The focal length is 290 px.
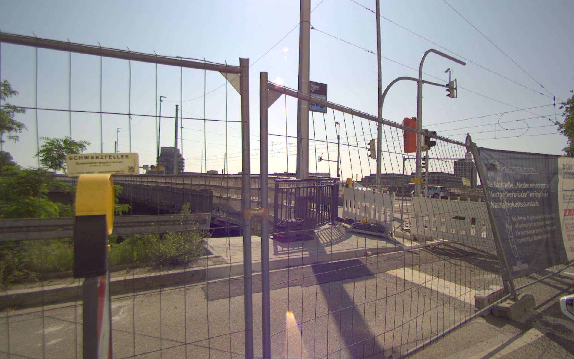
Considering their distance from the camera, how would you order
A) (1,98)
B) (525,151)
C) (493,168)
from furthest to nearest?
1. (1,98)
2. (525,151)
3. (493,168)

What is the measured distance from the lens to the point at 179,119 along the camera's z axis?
1370 mm

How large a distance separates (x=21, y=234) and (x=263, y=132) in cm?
485

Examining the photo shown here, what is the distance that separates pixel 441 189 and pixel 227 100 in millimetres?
34363

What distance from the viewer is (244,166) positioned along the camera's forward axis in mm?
1546

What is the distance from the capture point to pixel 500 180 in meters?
4.18

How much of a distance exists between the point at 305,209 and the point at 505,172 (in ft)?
18.7

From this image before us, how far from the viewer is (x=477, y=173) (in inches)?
151

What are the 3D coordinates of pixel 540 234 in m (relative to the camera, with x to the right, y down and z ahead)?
(3.94, 0.79, 4.61)

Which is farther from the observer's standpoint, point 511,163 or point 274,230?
point 274,230

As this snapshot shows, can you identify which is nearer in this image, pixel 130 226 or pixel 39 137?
pixel 130 226

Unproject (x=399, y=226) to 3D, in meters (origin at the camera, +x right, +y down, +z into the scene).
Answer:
(2.88, 1.13, 7.70)

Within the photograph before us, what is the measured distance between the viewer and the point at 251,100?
133cm

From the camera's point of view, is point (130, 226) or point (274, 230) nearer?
point (130, 226)

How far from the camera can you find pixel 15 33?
1035 mm

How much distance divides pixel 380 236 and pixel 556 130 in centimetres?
4173

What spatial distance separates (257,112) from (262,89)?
0.35 feet

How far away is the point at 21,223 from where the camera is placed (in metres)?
4.35

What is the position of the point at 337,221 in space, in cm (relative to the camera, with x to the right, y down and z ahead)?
(143, 113, 876)

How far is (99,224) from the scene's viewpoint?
491cm

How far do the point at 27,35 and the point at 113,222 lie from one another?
15.0ft

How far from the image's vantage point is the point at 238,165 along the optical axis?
53.8 inches

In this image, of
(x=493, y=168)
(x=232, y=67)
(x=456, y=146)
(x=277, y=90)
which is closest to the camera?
(x=232, y=67)
